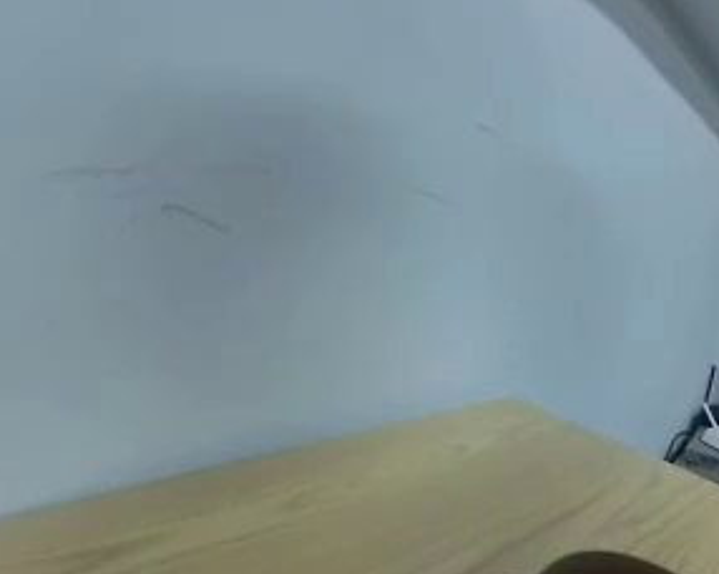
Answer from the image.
(1) depth of the surface at x=345, y=341 relative to the surface at x=682, y=540, how much more
Solution: 212mm
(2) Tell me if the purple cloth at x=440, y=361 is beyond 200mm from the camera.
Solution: not in view
(3) Give a pixel on a white wall, and its distance along the optical axis in millimetres.
Solution: x=202, y=190, 304mm
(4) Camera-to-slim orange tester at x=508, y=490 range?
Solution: not in view
(5) From the camera, how far is the surface at x=300, y=295?
Solution: 342mm
